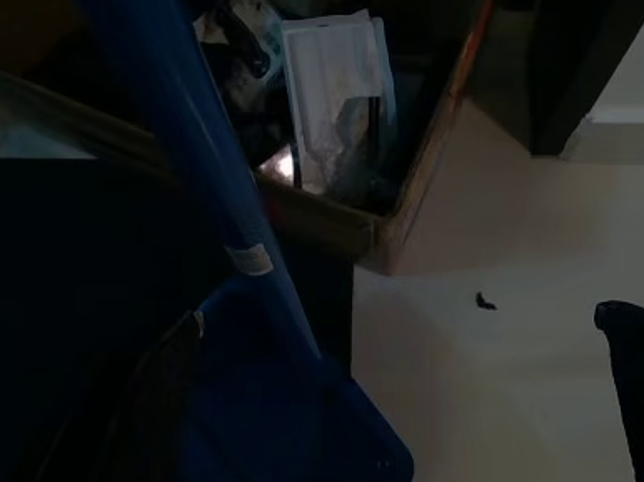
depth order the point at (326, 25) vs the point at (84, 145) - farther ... point at (84, 145)
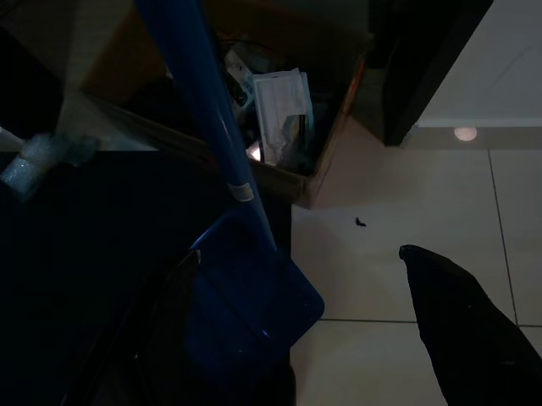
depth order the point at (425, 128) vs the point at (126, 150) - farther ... point at (126, 150)
